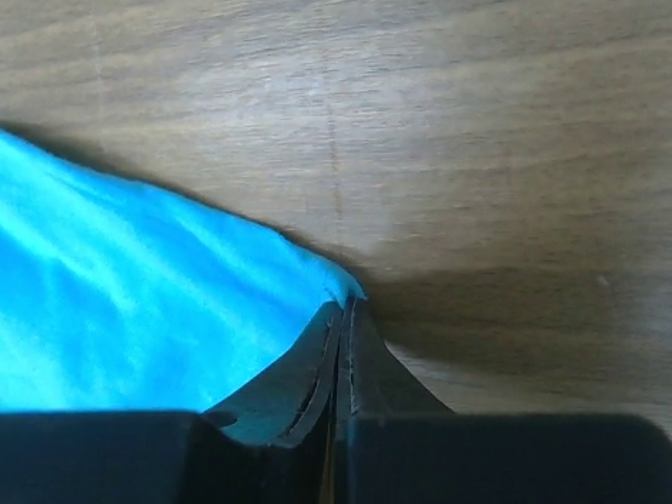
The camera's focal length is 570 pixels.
Input: Check if the point at (0, 359) is closer to camera than the point at (213, 496). Write 1 for yes and 0 for no.
Output: 0
Input: How far is the point at (114, 257) from me, looking through this camera?
Output: Close to 17.4 cm.
Input: What depth would a depth sensor at the camera report for the point at (669, 136)?
Output: Around 10.7 cm.
Input: Is the point at (197, 47) nearer to the point the photo was taken from than the point at (174, 376)? Write 1 for yes and 0 for no.
Output: 1
Input: What depth does the camera see the point at (153, 124) at?
Output: That's 15.9 cm.
Input: The point at (213, 496) to the point at (153, 124), how far?
Output: Roughly 13.8 cm.
